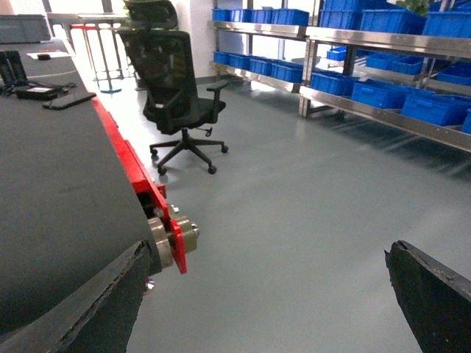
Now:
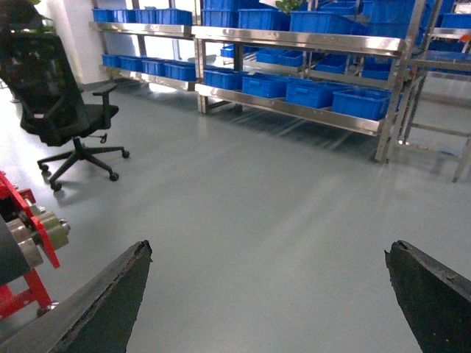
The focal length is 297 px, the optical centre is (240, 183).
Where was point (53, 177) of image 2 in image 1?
[161, 162]
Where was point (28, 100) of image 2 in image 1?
[152, 90]
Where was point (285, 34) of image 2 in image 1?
[416, 38]
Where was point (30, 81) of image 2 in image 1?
[157, 74]
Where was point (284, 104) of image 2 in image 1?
[399, 117]
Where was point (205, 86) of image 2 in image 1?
[311, 89]
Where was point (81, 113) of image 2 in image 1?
[194, 106]
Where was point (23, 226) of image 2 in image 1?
[162, 226]
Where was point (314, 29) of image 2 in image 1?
[456, 34]
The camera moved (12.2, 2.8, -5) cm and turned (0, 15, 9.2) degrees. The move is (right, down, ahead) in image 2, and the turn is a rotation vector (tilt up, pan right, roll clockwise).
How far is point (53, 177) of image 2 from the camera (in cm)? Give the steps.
In image 1: (161, 162)
Lens distortion: small
With the camera's turn undone = (161, 162) rotated by (0, -15, -9.2) degrees = (67, 181)
Shift in x = 67 − 53 = 14 px
Pixels from centre = 67 − 240 = -173 px
Depth = (focal length × move right − pixels from centre × move ahead) / shift = (297 × 12.2 − (-173) × (-5)) / 14 = (3623.4 − 865) / 14 = 2758.4 / 14 = 197.0 cm
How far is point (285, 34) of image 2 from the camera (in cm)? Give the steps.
In image 1: (416, 38)
Lens distortion: small
With the camera's turn undone = (416, 38) rotated by (0, -15, -9.2) degrees = (302, 34)
Shift in x = 302 − 285 = 17 px
Pixels from centre = 302 − 240 = 62 px
Depth = (focal length × move right − pixels from centre × move ahead) / shift = (297 × 12.2 − 62 × (-5)) / 17 = (3623.4 − (-310)) / 17 = 3933.4 / 17 = 231.4 cm
